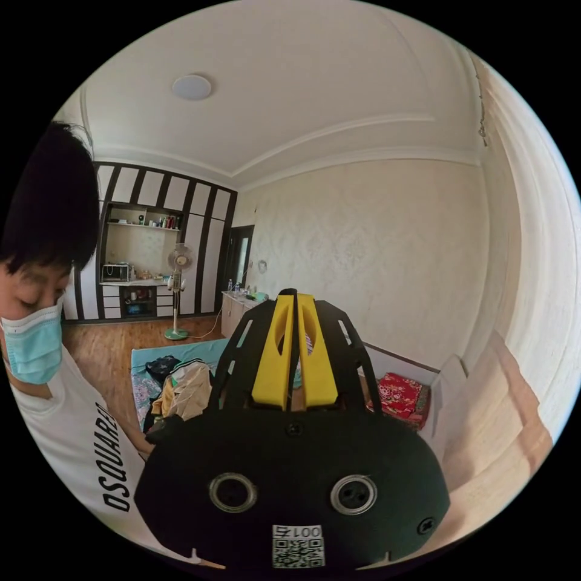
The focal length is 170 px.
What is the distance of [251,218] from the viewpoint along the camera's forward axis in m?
6.04

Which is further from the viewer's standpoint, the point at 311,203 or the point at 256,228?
the point at 256,228

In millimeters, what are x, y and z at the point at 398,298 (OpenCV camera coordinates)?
(1838, 15, 2683)

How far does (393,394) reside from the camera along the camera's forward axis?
207.1 centimetres

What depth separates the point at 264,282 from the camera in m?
5.38

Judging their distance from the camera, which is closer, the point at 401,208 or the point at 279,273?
the point at 401,208

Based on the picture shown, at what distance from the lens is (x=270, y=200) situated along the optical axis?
5261 mm

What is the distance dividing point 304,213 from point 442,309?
3788 mm

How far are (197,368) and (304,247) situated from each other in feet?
11.53

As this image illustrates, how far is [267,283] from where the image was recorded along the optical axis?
17.209ft

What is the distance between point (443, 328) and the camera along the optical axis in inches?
83.18

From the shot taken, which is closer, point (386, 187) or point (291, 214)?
point (386, 187)

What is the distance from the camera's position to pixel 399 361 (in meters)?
2.62

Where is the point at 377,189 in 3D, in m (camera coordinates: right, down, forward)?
(1.703, -2.165, 2.821)

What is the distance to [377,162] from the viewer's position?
274.2 cm

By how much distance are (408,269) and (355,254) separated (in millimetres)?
1080

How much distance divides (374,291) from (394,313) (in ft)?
1.82

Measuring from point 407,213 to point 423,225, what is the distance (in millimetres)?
381

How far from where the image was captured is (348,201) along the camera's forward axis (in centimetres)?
330.4

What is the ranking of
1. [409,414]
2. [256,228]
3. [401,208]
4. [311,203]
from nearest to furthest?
1. [409,414]
2. [401,208]
3. [311,203]
4. [256,228]

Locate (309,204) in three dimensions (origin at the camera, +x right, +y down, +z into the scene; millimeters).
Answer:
(426, -2423, 4087)

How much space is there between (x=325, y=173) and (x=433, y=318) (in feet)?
13.23

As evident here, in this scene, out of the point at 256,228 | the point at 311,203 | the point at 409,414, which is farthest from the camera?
the point at 256,228
